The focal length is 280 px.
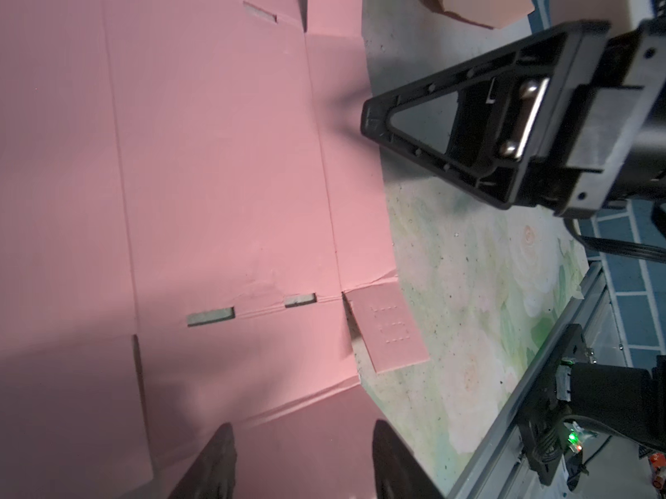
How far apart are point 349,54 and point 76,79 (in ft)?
0.499

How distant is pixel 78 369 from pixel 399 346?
144mm

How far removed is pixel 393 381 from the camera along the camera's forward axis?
179 mm

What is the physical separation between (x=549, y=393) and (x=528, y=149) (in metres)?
0.279

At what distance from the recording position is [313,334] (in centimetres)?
14.0

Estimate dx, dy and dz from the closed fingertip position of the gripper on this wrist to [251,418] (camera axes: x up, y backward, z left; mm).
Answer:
(-11, -24, 24)

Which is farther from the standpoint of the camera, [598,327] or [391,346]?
[598,327]

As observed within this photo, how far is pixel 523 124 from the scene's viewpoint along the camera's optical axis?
0.443ft

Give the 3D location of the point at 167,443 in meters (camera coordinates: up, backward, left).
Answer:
(-0.067, -0.092, 0.061)

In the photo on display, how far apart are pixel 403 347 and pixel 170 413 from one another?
4.66 inches

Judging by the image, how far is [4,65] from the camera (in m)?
0.084

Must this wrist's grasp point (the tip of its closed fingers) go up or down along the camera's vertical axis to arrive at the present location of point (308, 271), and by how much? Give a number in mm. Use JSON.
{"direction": "up", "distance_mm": 47}

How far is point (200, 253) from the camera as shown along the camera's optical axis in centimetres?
11.3

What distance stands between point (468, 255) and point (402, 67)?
15.7cm

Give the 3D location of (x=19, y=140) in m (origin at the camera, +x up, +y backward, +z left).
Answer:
(0.033, -0.082, 0.102)

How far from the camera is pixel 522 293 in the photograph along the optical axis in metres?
0.325

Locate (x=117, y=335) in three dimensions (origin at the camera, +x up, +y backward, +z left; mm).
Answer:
(-28, -90, 77)

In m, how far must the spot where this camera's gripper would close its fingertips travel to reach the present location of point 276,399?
0.036

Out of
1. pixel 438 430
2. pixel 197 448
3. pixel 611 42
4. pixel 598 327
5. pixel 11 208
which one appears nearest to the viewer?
pixel 11 208

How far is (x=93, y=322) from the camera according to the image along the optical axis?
0.086 m

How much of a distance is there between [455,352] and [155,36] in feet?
0.851

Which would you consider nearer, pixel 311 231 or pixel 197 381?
pixel 197 381

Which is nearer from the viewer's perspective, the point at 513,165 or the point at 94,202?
the point at 94,202

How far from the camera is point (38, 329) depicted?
0.252 feet

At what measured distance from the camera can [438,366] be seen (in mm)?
211

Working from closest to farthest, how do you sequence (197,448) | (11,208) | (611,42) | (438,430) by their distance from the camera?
(11,208) → (197,448) → (611,42) → (438,430)

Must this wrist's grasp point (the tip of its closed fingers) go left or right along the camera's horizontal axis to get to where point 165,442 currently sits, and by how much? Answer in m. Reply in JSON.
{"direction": "left", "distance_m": 0.050}
